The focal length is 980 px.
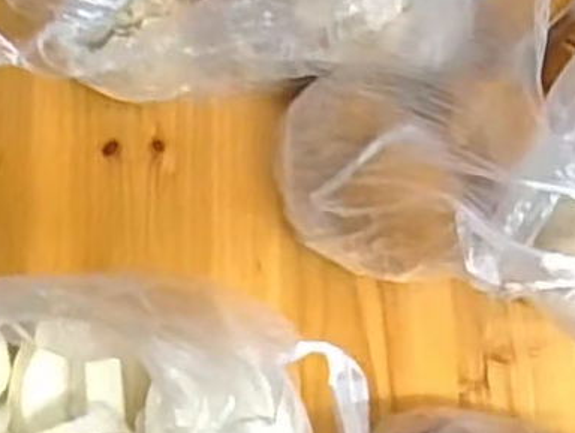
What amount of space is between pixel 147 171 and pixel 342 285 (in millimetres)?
139

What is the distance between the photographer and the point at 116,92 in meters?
0.593

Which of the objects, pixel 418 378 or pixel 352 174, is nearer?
pixel 352 174

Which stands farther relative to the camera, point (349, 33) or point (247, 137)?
point (247, 137)

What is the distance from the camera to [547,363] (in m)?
0.585

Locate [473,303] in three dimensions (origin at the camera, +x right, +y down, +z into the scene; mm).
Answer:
(112, 52, 587)

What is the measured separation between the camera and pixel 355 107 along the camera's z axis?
526mm

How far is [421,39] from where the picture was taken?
556 mm

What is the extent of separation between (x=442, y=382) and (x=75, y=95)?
288 mm

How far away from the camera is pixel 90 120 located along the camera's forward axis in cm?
61.5

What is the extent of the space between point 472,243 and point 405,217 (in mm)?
66

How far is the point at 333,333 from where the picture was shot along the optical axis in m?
0.591

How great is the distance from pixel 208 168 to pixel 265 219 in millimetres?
48

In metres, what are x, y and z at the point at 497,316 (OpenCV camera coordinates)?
(0.127, 0.060, 0.588)

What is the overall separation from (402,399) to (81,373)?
18.6 cm

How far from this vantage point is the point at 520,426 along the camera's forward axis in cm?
55.5

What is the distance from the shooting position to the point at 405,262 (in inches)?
20.31

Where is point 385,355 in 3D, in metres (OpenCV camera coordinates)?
(0.059, 0.083, 0.587)

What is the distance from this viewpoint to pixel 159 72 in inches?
23.28

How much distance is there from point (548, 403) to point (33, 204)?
0.333 metres
